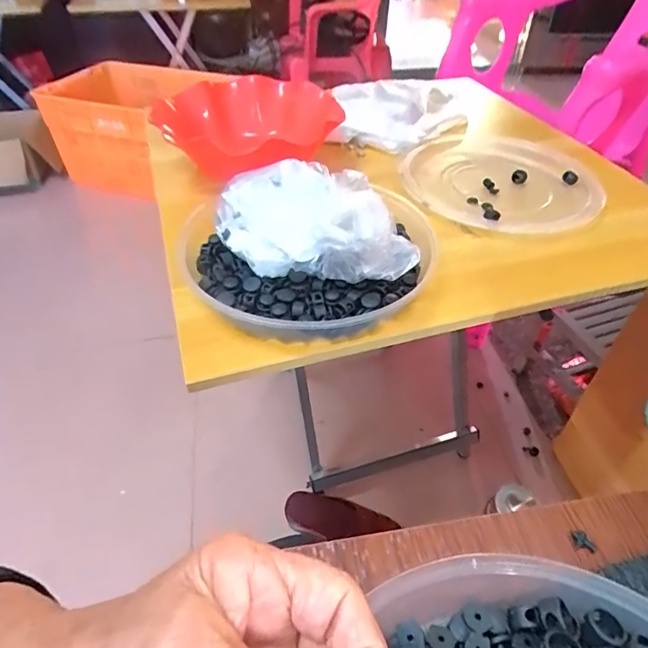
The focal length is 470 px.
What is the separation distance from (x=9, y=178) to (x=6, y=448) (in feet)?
3.01

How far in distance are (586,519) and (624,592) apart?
0.235ft

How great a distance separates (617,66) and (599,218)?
0.40 metres

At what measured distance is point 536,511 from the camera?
295mm

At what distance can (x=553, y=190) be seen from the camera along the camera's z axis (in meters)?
0.57

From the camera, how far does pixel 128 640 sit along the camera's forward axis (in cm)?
14.6

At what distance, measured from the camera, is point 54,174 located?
1.66 m

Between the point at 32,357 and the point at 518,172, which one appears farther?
the point at 32,357

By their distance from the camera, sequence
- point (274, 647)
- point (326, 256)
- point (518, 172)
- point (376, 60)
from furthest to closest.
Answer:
point (376, 60) → point (518, 172) → point (326, 256) → point (274, 647)

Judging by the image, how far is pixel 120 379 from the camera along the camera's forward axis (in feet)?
5.56

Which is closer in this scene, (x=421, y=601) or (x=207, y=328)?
(x=421, y=601)

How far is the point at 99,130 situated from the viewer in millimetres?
1474

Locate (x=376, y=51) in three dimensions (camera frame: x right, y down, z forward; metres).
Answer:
(0.264, -1.381, 2.401)

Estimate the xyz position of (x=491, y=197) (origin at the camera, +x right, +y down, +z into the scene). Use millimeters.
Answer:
(198, -149, 561)

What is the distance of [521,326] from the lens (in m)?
1.08

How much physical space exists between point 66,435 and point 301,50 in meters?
1.72

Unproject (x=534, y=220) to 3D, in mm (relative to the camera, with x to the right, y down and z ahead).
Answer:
(231, -114, 520)

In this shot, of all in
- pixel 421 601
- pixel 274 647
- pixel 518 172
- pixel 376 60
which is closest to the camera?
pixel 274 647

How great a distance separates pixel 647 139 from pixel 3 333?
74.22 inches

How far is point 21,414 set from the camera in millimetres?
1650

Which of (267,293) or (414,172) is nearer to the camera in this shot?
(267,293)

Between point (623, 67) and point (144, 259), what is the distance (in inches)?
51.07

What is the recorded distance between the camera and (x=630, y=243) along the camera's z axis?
49.9 centimetres
